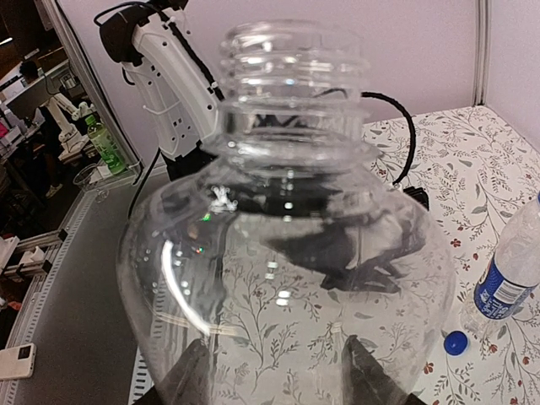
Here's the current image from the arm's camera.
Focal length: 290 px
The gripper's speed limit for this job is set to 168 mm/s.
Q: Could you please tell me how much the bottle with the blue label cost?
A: I'm sorry, but the photo doesn't show what that bottle cost, so I can't tell.
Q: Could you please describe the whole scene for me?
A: A clear, uncapped plastic bottle is held up close to the camera, above a surface covered in a floral pattern. A white and black robot arm stands behind it, and another bottle with a blue label is on the right near a small blue cap. On the left there is a grey surface and a cluttered area beyond it.
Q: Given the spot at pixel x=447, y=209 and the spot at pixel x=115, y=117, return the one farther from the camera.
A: spot at pixel x=115, y=117
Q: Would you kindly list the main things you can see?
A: I can see a clear bottle up close, a white and black robot arm, a bottle with a blue label, a blue cap, a green bottle, a black cable and a floral-patterned surface.
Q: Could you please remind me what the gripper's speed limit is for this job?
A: The gripper's speed limit for this job is 168 mm/s.
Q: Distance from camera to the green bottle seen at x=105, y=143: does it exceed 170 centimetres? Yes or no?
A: No
